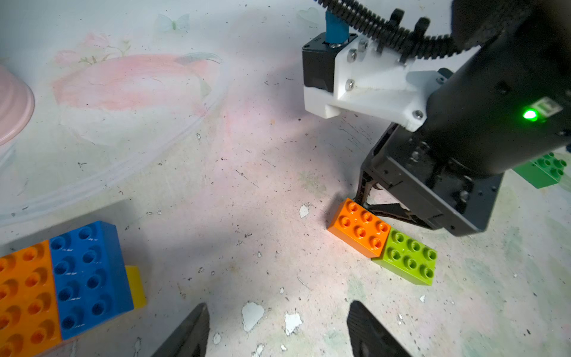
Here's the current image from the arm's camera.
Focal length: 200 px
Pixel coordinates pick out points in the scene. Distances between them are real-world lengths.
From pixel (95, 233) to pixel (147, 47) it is 22.4 centimeters.
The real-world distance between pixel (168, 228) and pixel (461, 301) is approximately 28.7 centimeters.
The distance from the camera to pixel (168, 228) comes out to 18.5 centimeters.
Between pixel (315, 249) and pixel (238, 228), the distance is 7.7 centimeters.
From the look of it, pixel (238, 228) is 19.1 centimeters from the camera.
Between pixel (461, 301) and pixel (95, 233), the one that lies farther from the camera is pixel (461, 301).
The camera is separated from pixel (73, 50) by 23.5 centimeters.
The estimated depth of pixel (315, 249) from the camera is 19.3 centimeters.
